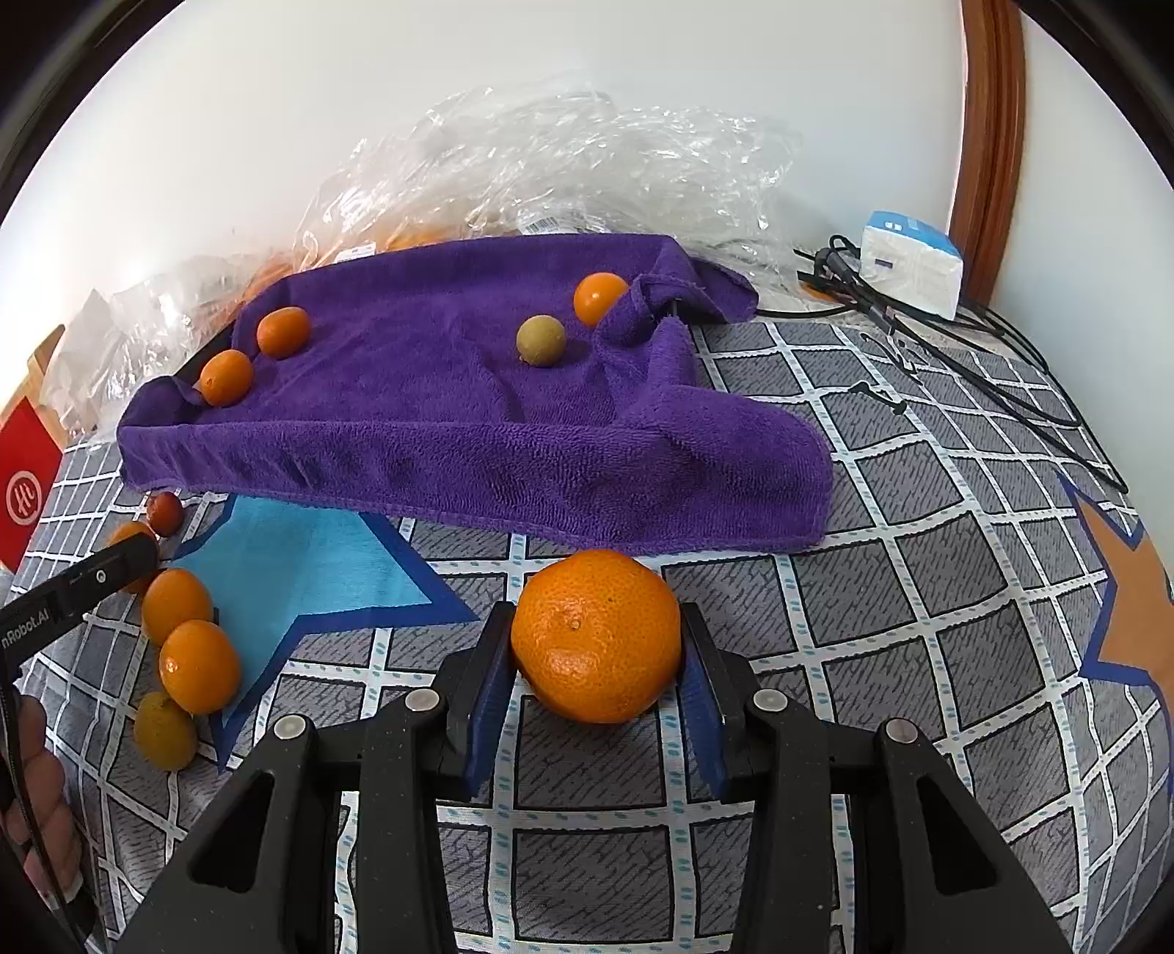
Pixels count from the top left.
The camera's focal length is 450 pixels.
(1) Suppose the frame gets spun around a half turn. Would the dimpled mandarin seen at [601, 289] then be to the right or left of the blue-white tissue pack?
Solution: Right
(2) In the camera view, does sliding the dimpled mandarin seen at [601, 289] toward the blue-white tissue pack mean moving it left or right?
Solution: Right
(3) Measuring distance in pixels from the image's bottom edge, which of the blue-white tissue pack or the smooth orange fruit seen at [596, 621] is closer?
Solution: The smooth orange fruit
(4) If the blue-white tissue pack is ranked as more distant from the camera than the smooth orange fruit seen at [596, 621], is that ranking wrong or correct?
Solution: Correct
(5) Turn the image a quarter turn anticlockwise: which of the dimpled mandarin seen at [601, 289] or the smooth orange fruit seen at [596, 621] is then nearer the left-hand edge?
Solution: The dimpled mandarin
